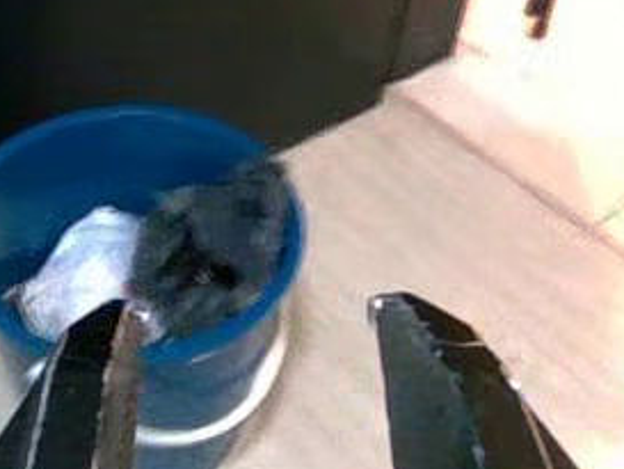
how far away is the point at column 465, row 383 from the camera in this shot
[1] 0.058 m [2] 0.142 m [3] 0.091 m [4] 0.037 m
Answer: 3
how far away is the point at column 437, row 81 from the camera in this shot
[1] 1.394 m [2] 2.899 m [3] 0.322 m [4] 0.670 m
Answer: 1
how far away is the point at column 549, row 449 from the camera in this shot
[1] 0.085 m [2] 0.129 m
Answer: 1
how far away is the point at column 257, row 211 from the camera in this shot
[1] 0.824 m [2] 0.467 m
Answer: 1
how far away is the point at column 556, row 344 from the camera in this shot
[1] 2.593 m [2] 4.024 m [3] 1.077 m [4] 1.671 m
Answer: 3
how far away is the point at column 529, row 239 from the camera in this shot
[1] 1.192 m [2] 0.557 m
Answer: 1
